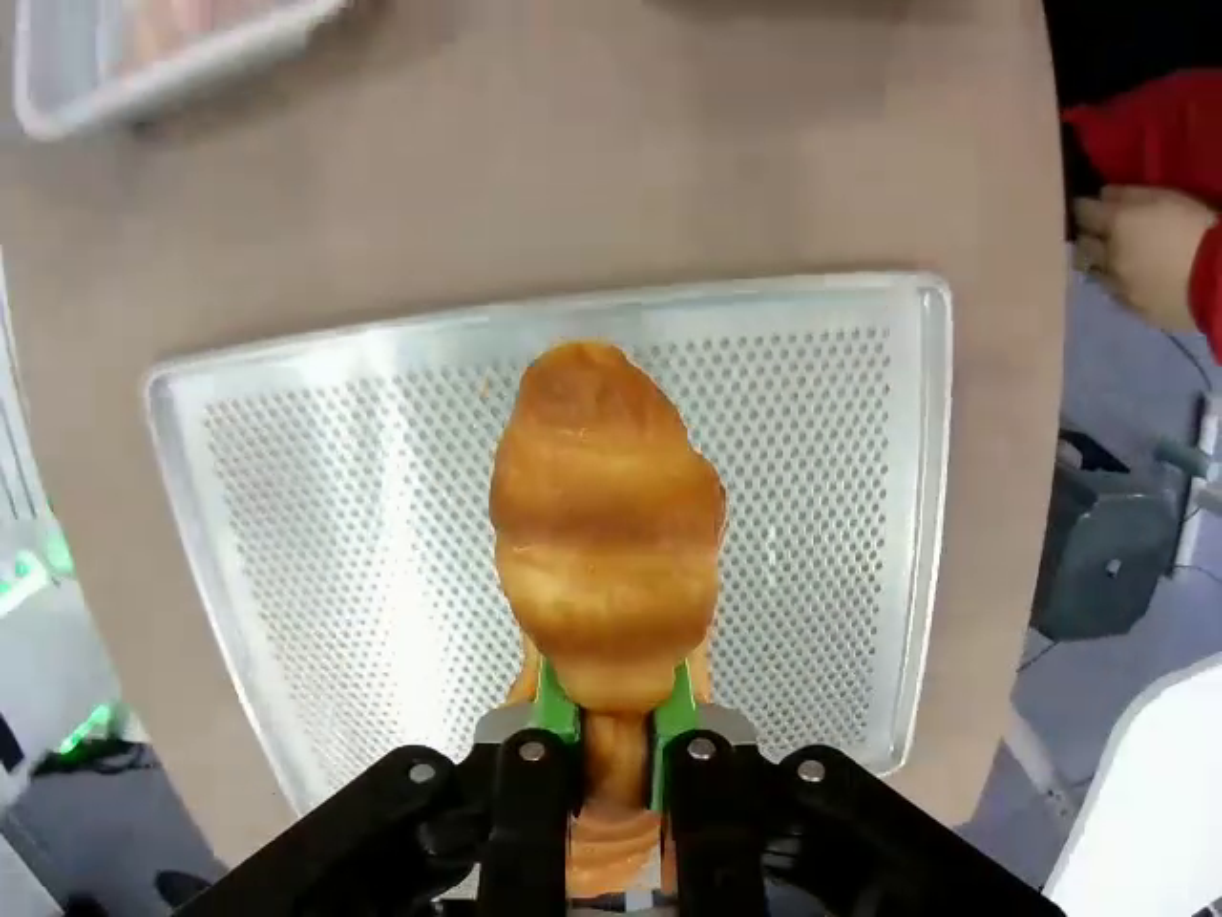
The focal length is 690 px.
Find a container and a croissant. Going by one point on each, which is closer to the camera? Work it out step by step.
Container: pixel (83, 77), depth ≈ 23.2 cm
Croissant: pixel (604, 507), depth ≈ 11.3 cm
Depths: 11.3 < 23.2
Closer: croissant
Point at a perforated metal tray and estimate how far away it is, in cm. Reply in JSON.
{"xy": [325, 457], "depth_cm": 32.4}
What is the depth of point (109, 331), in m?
0.296
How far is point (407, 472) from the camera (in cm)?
32.9
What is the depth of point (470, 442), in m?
0.325
